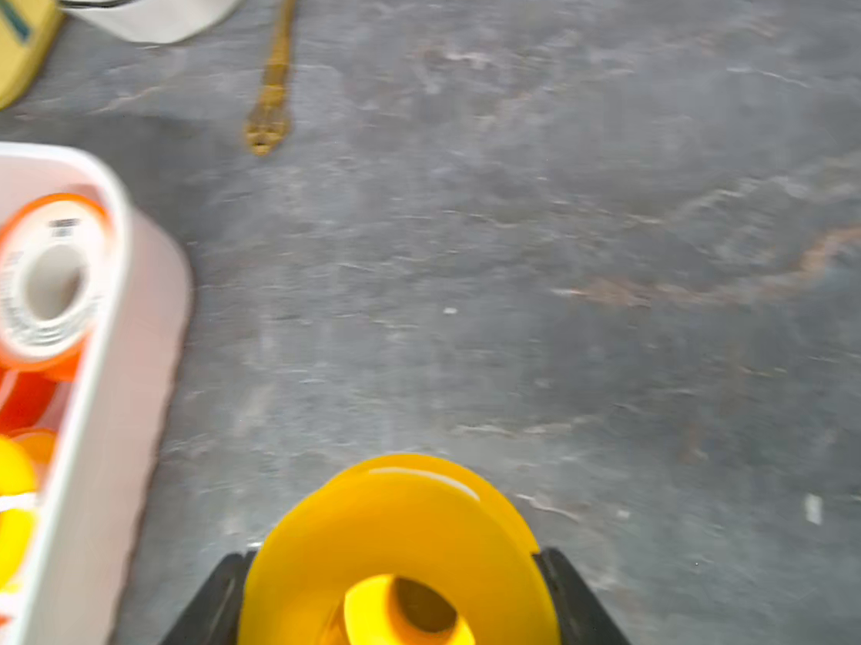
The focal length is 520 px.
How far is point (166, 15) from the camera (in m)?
0.275
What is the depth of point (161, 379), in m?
0.231
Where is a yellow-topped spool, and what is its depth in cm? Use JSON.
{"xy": [398, 636], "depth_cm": 8.9}
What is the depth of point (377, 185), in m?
0.251
